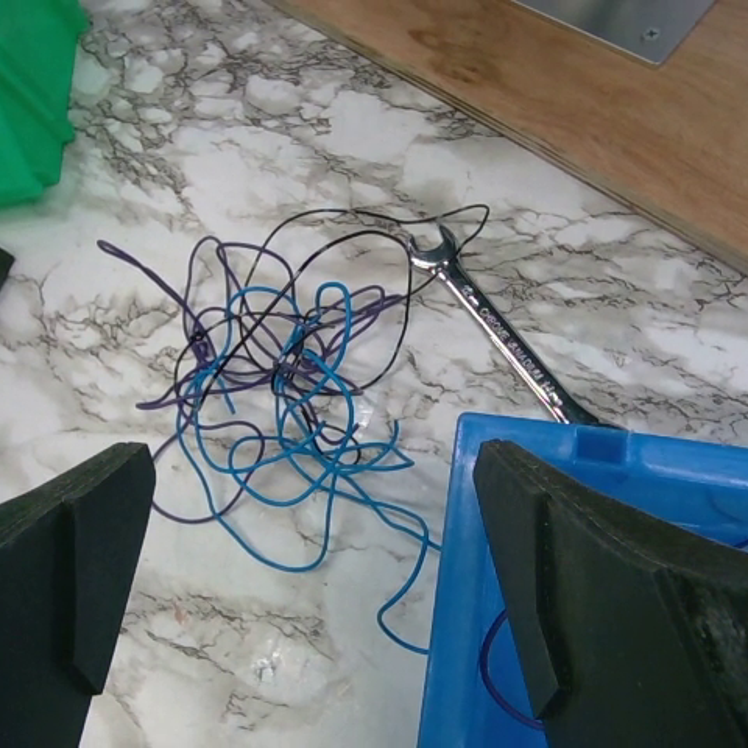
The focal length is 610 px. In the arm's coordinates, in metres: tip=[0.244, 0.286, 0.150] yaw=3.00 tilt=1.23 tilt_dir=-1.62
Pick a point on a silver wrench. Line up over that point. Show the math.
Silver wrench: at (438, 261)
Going straight down, the gripper lands at: (403, 519)
Offset right in the picture ≈ 0.025 m
Offset up in the picture ≈ 0.121 m
Picture right, in the arm's axes = (cos(yaw), sin(yaw)) = (cos(3.00), sin(3.00)) = (-0.990, 0.141)
Picture up, in the arm's axes = (-sin(yaw), cos(yaw)) = (-0.141, -0.990)
Move = offset right × picture right + offset up × picture up = 0.025 × (-0.990, 0.141) + 0.121 × (-0.141, -0.990) = (-0.042, -0.116) m
Goal = tip + move = (0.244, 0.286) + (-0.042, -0.116) = (0.202, 0.170) m
Length of the move = √((-0.042)² + (-0.116)²) = 0.123 m
Lined up before the move (within 0.02 m)? 0.123 ≥ 0.02, so no
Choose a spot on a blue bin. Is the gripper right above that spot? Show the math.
Blue bin: at (661, 466)
Going straight down, the gripper lands at: (403, 519)
Offset right in the picture ≈ 0.081 m
Offset up in the picture ≈ -0.005 m (as if seen from straight overhead; perspective puts the point's pixel above the landing spot)
Picture right, in the arm's axes = (cos(yaw), sin(yaw)) = (cos(3.00), sin(3.00)) = (-0.990, 0.141)
Picture up, in the arm's axes = (-sin(yaw), cos(yaw)) = (-0.141, -0.990)
Move = offset right × picture right + offset up × picture up = 0.081 × (-0.990, 0.141) + (-0.005) × (-0.141, -0.990) = (-0.079, 0.016) m
Goal = tip + move = (0.244, 0.286) + (-0.079, 0.016) = (0.165, 0.302) m
Length of the move = √((-0.079)² + 0.016²) = 0.081 m
Lined up (within 0.02 m)? 0.081 ≥ 0.02, so no
